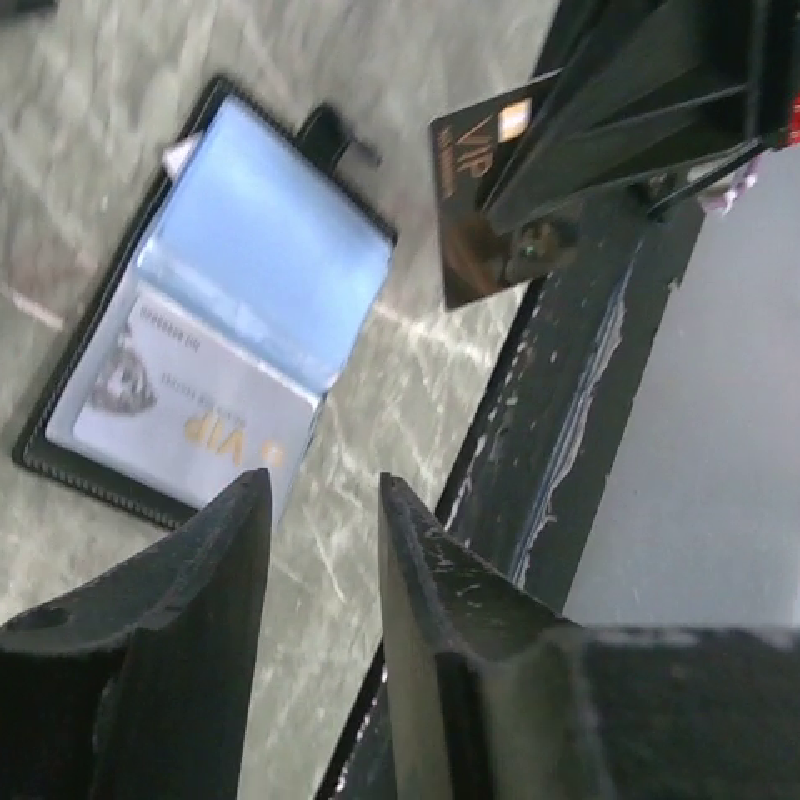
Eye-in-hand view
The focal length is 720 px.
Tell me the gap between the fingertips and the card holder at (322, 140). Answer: Looks like 0.191 meters.
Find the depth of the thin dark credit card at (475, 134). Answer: That's 0.208 meters.
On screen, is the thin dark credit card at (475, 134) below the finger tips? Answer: No.
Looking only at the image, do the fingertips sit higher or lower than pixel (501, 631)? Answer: The fingertips are higher in the image.
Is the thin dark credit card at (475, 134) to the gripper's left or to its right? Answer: I'm going with right.
